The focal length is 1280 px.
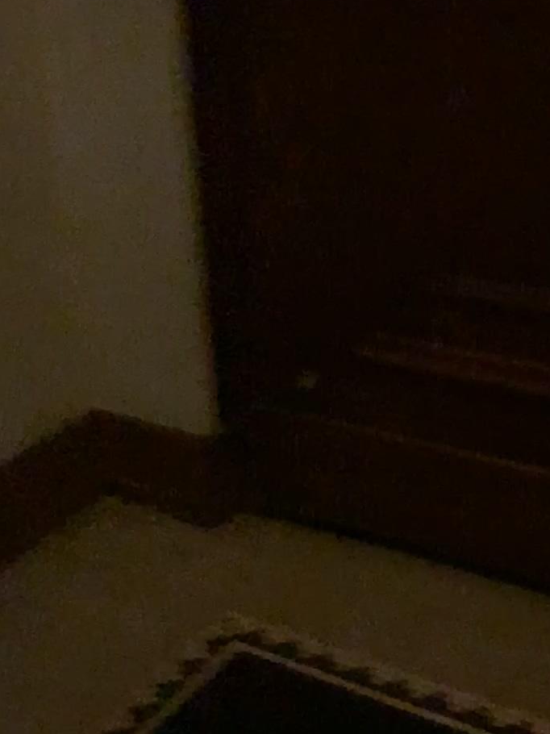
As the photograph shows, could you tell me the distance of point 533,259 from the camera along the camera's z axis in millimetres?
2421

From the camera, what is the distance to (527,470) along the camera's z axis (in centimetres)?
257

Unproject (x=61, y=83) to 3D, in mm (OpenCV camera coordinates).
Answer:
(-461, -613, 2743)

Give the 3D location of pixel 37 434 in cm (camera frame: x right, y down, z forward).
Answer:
(-55, 16, 298)

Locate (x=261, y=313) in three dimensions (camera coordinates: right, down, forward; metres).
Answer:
(-0.03, -0.12, 2.82)

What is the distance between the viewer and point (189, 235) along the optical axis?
2754 mm

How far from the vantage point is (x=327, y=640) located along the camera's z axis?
2.54m

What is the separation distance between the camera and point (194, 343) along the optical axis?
9.42 feet

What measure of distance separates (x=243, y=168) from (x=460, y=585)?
983 mm

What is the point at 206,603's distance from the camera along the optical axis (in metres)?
2.67

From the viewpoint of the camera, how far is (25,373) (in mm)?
2909

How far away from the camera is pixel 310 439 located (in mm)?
2842

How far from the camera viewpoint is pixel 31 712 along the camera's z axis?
7.82ft
